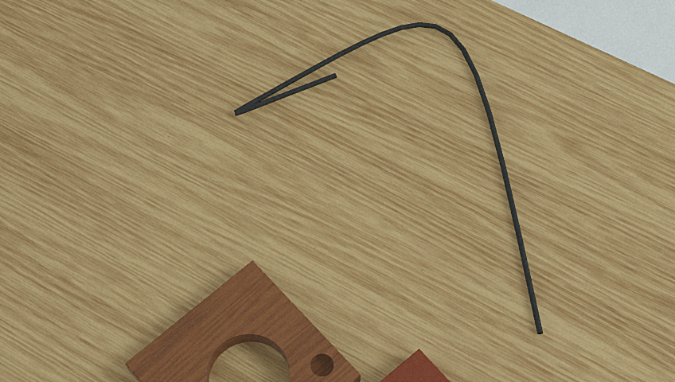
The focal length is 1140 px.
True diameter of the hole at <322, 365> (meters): 0.012
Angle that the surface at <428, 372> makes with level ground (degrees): 0
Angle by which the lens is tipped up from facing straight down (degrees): 27
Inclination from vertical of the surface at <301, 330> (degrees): 90
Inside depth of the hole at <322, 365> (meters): 0.006
